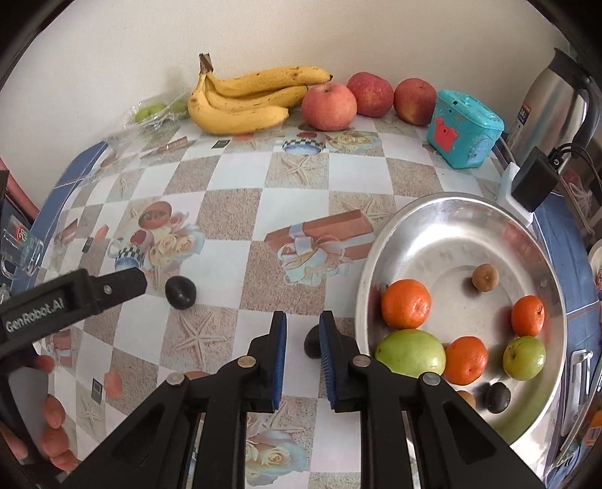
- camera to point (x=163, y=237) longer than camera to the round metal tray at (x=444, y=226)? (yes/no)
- yes
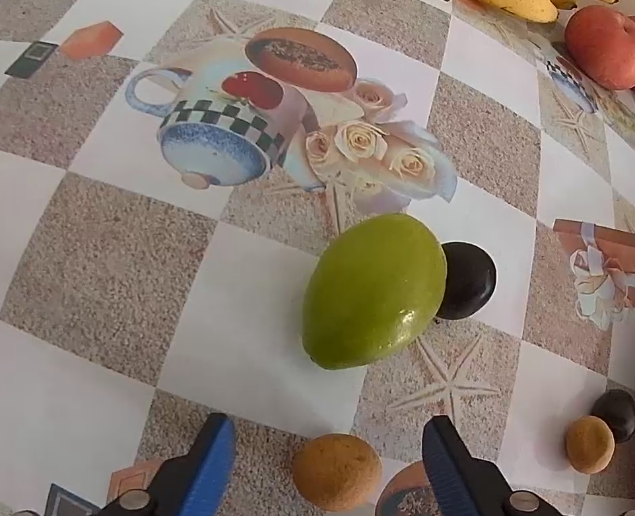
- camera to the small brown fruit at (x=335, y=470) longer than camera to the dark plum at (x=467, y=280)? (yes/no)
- no
